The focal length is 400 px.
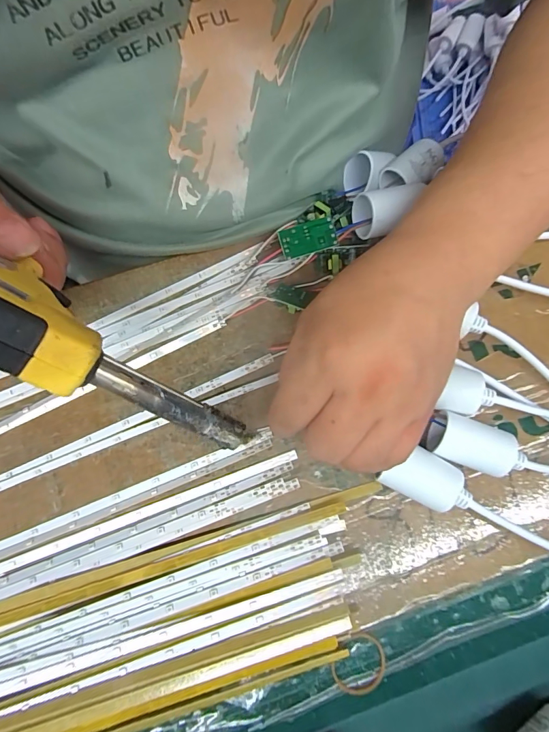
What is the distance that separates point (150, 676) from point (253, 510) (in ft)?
0.321

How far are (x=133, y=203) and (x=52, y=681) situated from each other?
0.269 metres

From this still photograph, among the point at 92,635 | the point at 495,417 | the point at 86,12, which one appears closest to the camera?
the point at 86,12

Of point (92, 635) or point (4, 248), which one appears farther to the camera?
point (92, 635)

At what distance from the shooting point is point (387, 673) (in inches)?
9.00

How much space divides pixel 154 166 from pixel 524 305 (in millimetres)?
257

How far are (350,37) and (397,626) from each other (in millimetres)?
319

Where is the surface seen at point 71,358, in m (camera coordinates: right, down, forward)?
(-0.084, -0.003, 0.165)

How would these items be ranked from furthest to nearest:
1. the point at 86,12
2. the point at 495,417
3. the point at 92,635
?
1. the point at 495,417
2. the point at 92,635
3. the point at 86,12

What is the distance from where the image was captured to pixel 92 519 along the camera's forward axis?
239 millimetres

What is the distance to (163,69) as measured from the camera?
0.679ft

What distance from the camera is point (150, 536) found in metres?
0.235

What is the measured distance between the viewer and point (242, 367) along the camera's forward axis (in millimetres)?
262

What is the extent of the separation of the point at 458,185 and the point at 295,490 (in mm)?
190

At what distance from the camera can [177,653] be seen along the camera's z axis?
0.213 meters

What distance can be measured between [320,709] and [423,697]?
59mm

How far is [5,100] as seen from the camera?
8.29 inches

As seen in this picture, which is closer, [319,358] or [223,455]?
[319,358]

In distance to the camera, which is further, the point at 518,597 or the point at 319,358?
the point at 518,597

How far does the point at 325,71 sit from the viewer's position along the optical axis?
21.2 cm

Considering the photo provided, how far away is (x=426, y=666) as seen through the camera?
0.752ft

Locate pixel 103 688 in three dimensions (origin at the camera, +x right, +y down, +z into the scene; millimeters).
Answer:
(-89, 168, 207)

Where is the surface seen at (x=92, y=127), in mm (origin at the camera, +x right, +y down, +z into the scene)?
(-101, -132, 221)
